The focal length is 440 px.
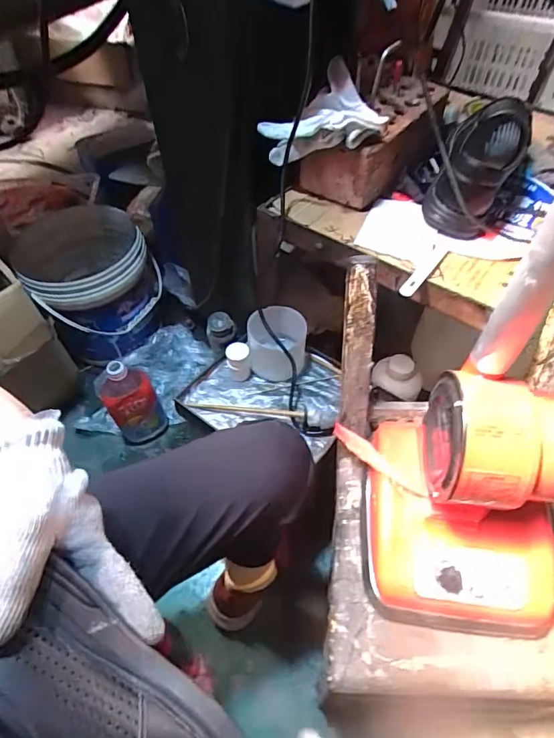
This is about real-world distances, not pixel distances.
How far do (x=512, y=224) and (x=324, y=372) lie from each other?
13.20 inches

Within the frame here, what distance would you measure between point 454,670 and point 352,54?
0.77 m

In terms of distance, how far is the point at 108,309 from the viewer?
93.6 cm

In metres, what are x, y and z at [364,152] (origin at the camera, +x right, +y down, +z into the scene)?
(0.108, -0.266, 0.544)

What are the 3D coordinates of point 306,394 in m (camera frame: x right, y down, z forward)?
(0.045, 0.040, 0.688)

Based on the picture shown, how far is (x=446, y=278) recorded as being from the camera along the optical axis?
1.740 feet

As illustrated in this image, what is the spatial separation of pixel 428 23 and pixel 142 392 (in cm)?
119.6

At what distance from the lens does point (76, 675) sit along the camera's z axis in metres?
0.24

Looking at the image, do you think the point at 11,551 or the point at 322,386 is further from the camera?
the point at 322,386

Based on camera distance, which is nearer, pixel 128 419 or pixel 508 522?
pixel 508 522

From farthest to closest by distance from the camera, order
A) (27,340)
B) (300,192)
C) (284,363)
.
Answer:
(27,340) → (284,363) → (300,192)

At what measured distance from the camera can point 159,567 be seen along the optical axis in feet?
1.29

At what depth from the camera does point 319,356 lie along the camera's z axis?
741 mm

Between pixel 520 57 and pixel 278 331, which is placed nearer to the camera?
pixel 278 331

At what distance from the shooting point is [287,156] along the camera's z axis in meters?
0.59

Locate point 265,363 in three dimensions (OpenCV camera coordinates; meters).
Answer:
(-0.018, -0.008, 0.706)

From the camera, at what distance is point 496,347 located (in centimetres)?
38.1

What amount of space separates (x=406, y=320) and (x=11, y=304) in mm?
752

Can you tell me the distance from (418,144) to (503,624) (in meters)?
0.59

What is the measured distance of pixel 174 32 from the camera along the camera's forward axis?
0.65 meters

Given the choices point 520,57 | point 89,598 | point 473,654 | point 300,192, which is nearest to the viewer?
point 89,598

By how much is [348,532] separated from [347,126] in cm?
48.1

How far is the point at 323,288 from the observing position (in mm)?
1025
